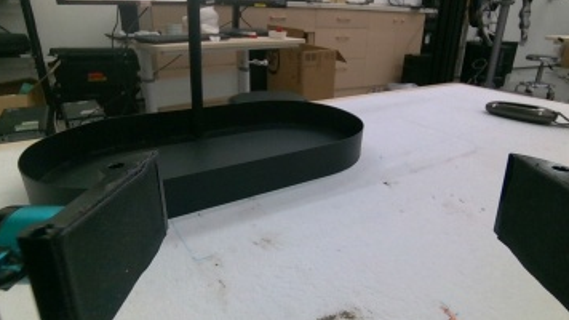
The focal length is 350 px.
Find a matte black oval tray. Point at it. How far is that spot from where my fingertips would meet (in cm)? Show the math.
Where the fingertips would meet: pixel (325, 170), depth ≈ 11.4 cm
Matte black oval tray: pixel (266, 146), depth ≈ 37.0 cm
Forward = object depth − fingertip depth = 37.0 − 11.4 = 25.6 cm
Right of the fingertips ≈ -4.1 cm
Down from the fingertips ≈ -0.8 cm
Total distance = √(forward² + right² + down²) = √(25.6² + (-4.1)² + (-0.8)²) = 25.9 cm
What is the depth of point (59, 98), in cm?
234.0
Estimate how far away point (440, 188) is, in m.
0.292
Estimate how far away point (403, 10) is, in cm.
324.8
